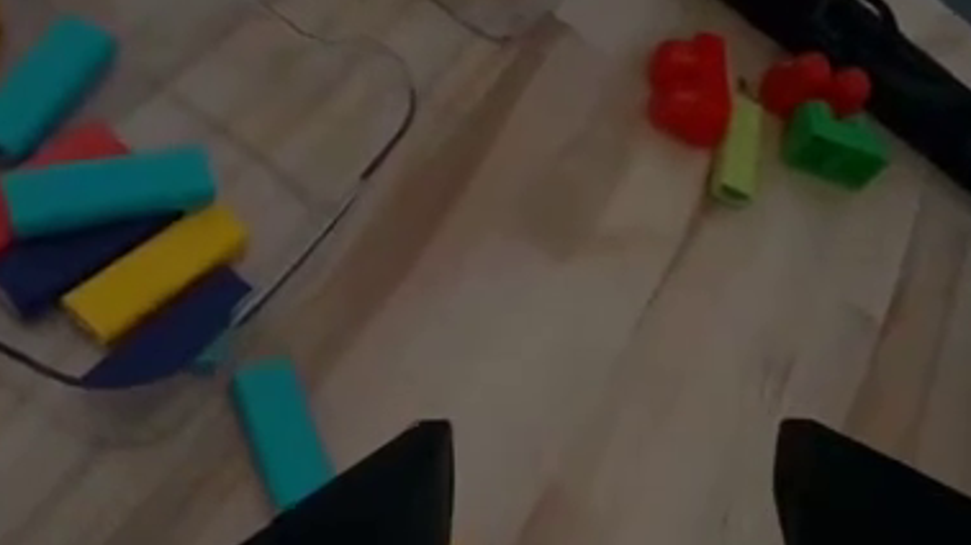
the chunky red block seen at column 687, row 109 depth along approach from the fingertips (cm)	41.2
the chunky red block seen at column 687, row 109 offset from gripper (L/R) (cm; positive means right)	7.1
